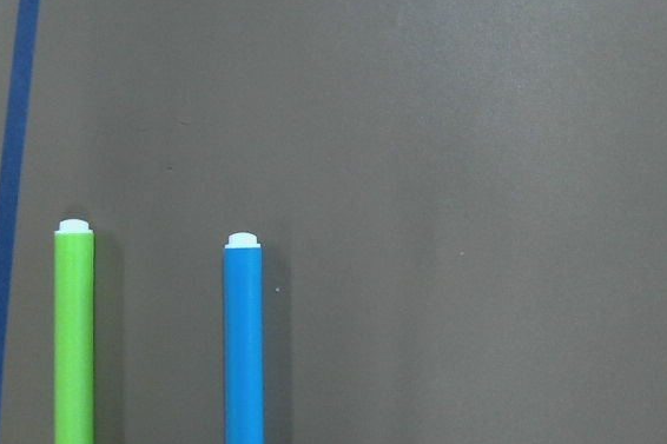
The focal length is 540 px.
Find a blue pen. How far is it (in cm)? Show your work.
Location: (243, 297)
Opposite edges: (225, 353), (261, 353)
Apparent size = 261 − 225 = 36 px
True size ≈ 1.4 cm
Depth = focal length × true size ÷ apparent size = 540 × 1.4 ÷ 36 = 21.0 cm
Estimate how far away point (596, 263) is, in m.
0.23
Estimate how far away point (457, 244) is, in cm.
23.5
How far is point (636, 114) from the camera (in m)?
0.24
